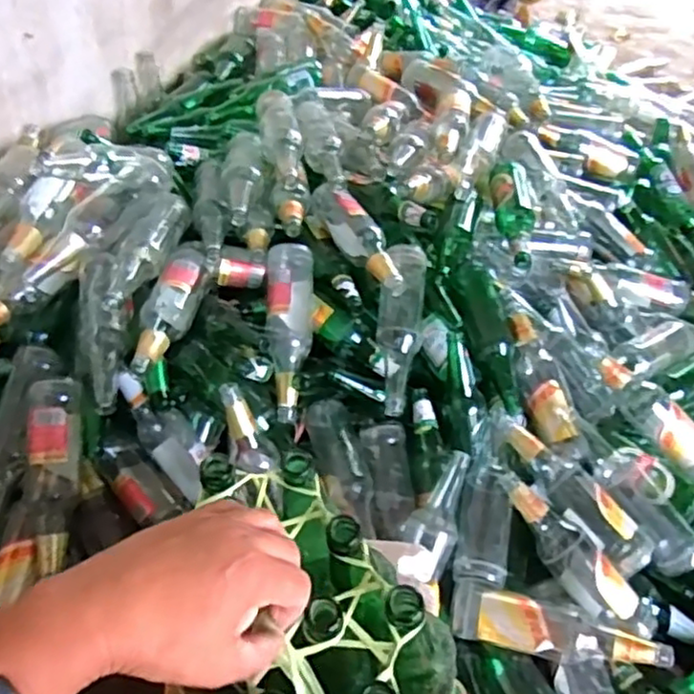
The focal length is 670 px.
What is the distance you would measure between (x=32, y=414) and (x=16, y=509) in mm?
135

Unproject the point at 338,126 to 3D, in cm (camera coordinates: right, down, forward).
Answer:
(-1.5, -39.5, 121.0)

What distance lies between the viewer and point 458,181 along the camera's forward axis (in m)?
1.187

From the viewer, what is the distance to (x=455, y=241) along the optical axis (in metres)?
1.133

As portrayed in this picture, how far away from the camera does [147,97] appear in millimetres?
1393

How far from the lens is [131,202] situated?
103.6 centimetres

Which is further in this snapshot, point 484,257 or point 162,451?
point 484,257

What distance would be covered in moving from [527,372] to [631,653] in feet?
1.364

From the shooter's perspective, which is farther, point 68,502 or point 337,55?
point 337,55

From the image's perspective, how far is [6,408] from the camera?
91.7 cm

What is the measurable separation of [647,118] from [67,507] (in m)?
1.622

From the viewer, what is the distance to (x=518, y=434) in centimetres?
98.0

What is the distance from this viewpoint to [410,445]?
100.5 cm

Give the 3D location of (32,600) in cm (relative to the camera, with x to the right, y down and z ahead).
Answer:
(-16.3, 13.2, 35.0)

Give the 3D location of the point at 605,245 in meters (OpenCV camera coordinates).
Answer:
(0.511, -0.201, 1.333)

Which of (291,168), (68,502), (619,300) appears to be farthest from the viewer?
(619,300)

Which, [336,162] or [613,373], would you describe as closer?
[613,373]

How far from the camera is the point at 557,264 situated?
1218 mm

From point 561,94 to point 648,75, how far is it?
59.5 centimetres

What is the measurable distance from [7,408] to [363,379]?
0.497 m

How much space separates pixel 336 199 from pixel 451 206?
0.709ft

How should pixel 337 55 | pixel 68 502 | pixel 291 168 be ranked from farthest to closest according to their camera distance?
1. pixel 337 55
2. pixel 291 168
3. pixel 68 502

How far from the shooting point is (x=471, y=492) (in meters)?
0.948
